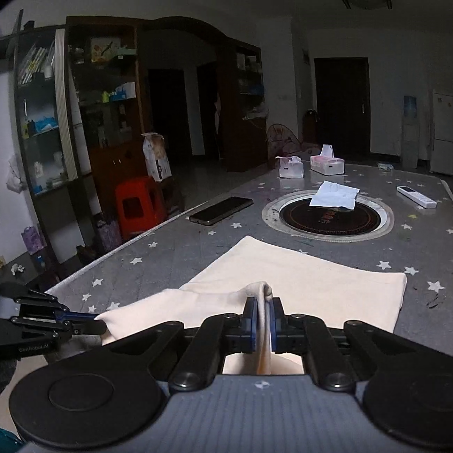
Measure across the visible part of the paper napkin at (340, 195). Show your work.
True size ≈ 11.4 cm
Edge pixels: (315, 193), (356, 197)
Size in pixels = √((356 − 315)² + (197 − 193)²) = 41 px
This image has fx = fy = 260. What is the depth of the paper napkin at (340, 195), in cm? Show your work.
Depth = focal length × true size ÷ size in pixels = 260 × 11.4 ÷ 41 = 72.3 cm
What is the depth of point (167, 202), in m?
2.41
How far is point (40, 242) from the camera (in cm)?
132.0
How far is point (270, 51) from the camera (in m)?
3.61
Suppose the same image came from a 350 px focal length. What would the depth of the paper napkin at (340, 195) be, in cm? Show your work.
Depth = focal length × true size ÷ size in pixels = 350 × 11.4 ÷ 41 = 97.3 cm
